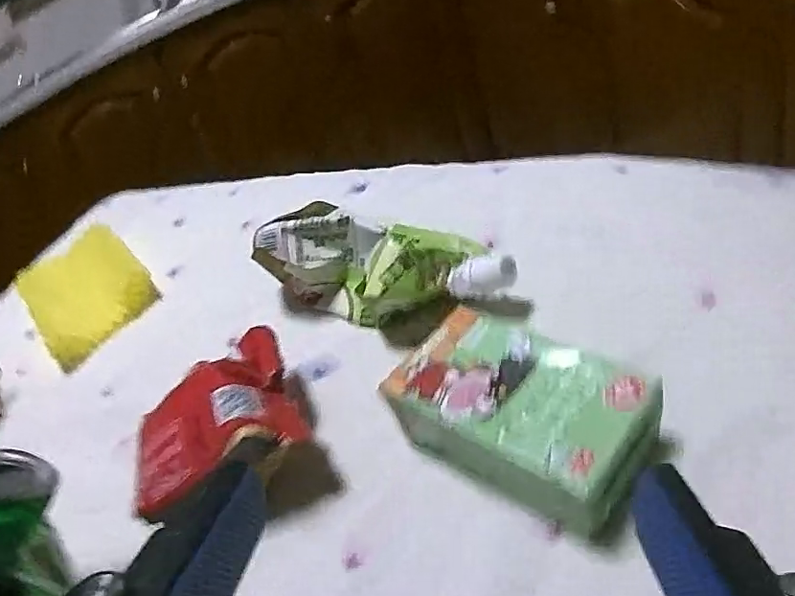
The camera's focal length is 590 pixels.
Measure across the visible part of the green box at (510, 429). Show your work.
Real size ≈ 5.4 cm
Endpoints: (483, 481), (558, 343)
Apparent size = √((558 - 483)² + (481 - 343)²) = 157 px
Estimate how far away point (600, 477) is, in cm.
16.0
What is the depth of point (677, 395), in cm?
20.5
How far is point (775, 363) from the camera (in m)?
0.200
